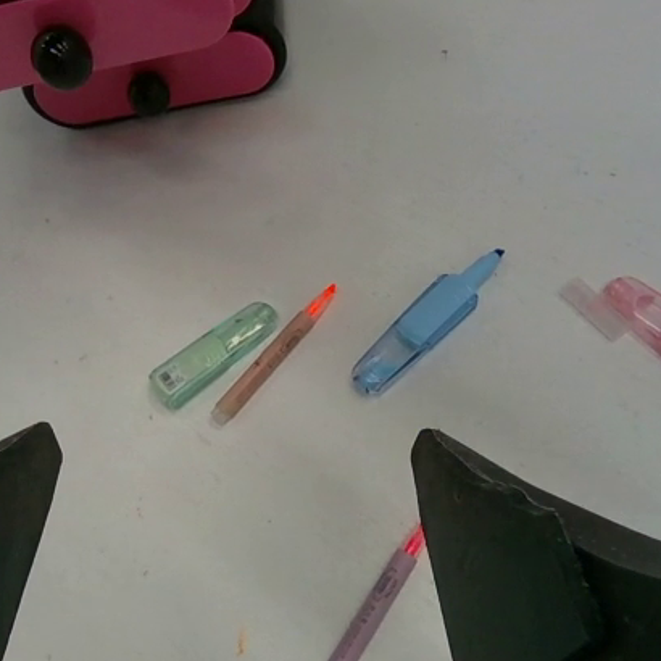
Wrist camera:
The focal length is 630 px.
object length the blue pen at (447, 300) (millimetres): 117
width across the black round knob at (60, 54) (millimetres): 29
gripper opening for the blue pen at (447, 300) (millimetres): 26
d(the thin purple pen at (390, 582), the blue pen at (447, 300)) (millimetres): 155
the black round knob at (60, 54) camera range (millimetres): 307
